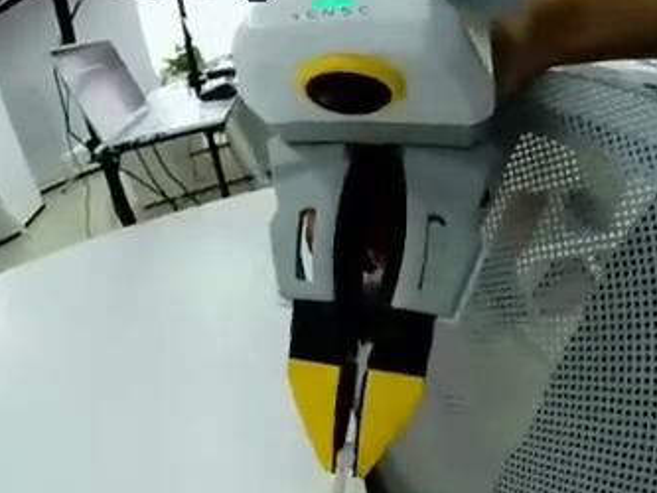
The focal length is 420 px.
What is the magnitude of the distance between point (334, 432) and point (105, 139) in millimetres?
796

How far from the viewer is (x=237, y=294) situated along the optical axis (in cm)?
48.3

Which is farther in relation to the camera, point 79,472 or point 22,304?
point 22,304

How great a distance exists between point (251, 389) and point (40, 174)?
16.866ft

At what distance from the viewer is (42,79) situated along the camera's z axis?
365.2 centimetres

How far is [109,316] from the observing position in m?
0.495

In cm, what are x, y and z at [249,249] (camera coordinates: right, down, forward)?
(-10.8, 0.3, 57.0)

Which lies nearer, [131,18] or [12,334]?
[12,334]

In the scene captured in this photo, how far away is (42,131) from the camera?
153.41 inches

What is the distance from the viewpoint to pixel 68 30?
710mm

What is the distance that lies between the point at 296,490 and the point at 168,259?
1.395ft

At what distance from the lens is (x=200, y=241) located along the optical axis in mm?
622

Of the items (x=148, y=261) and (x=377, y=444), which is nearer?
(x=377, y=444)

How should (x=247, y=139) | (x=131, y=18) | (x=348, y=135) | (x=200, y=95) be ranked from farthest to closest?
(x=131, y=18)
(x=247, y=139)
(x=200, y=95)
(x=348, y=135)

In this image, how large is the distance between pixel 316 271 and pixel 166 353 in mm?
331

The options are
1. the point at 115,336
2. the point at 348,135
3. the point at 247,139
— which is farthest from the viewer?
the point at 247,139

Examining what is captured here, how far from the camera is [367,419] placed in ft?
0.460

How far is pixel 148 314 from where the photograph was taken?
0.482m

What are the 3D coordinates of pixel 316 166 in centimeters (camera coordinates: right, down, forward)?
(-0.4, -2.9, 15.1)

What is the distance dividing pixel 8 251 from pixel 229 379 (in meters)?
3.951

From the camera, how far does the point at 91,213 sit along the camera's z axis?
127.26 inches

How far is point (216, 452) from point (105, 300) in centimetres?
33.6

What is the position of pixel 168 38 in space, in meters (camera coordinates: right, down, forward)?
(-1.614, -2.241, 3.760)
